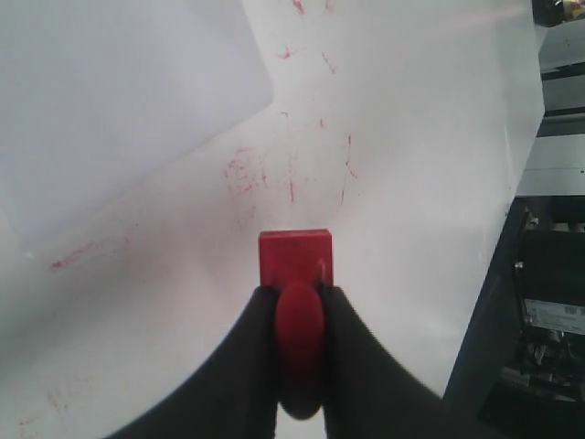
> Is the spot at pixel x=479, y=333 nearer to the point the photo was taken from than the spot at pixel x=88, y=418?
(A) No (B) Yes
A
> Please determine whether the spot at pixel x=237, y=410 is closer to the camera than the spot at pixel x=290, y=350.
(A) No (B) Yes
B
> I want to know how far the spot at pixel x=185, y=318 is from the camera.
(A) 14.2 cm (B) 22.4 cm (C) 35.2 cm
A
